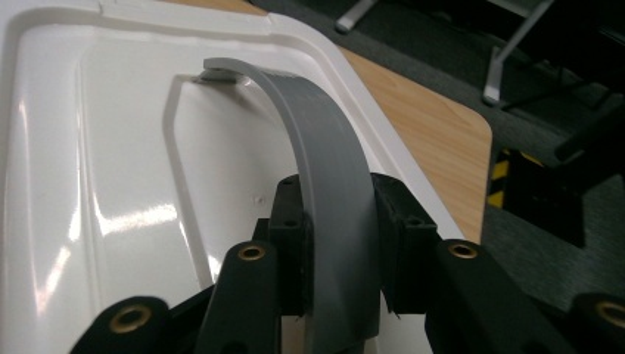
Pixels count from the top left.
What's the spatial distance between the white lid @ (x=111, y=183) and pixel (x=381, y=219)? About 16.5 centimeters, straight-line.
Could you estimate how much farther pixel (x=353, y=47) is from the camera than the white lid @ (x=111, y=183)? By about 130.4 centimeters.
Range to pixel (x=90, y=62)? That's 22.7 centimeters.
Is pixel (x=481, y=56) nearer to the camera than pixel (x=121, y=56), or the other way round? Pixel (x=121, y=56).
